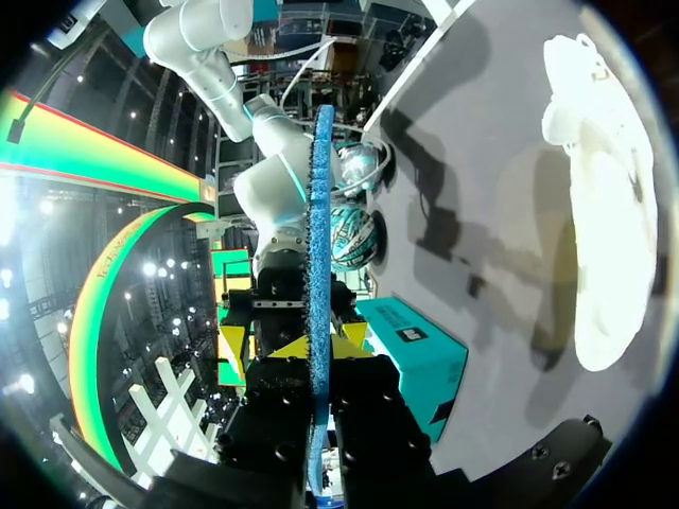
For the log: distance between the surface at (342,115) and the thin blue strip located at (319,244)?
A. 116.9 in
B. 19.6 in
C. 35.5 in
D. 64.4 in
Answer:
A. 116.9 in
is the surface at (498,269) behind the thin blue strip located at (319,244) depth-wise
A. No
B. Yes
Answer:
B. Yes
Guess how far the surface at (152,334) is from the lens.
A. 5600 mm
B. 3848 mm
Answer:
B. 3848 mm
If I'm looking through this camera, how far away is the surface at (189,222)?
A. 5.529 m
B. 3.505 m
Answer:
A. 5.529 m
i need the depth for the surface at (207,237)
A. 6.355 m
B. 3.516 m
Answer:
A. 6.355 m
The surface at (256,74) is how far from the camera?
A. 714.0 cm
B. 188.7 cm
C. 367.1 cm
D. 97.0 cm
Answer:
B. 188.7 cm
